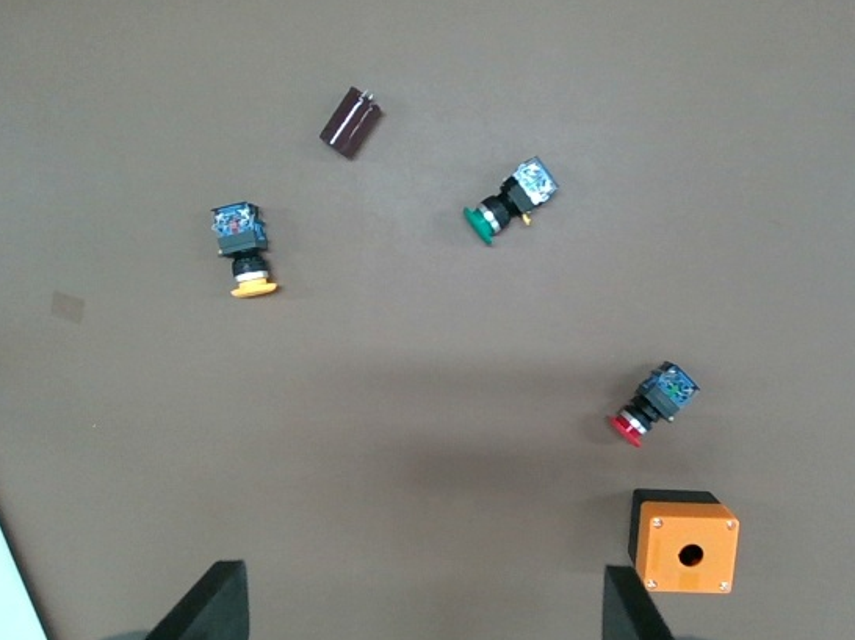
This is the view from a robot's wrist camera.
Question: For this image, determine the depth of the button @ (245,248).
Answer: approximately 52.2 cm

Question: Find: distance between gripper tips and the orange box @ (688,546).
Answer: approximately 43.8 cm

Question: State the up/down offset of the button @ (245,248) from the gripper's pointing line in the end effector's frame.
Answer: up: 11.2 cm

